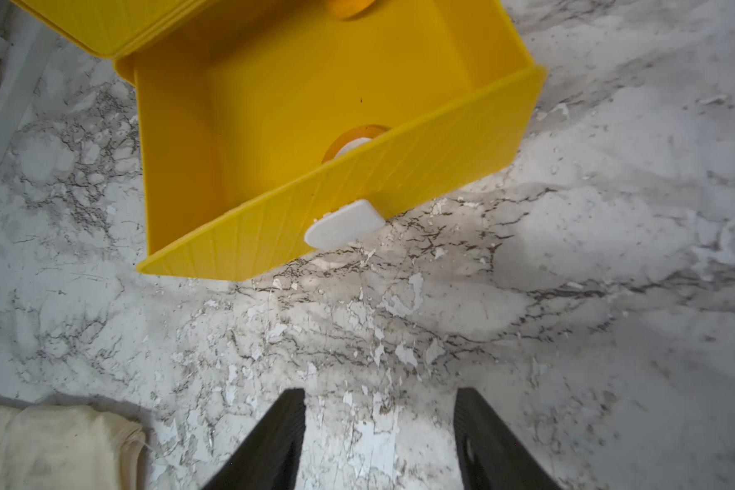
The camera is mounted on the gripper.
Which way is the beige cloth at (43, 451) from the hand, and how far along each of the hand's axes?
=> Left by 239 millimeters, down by 126 millimeters, forward by 55 millimeters.
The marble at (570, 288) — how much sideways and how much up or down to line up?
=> Right by 93 millimeters, up by 13 millimeters.
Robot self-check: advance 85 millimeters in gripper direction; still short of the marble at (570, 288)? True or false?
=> False.
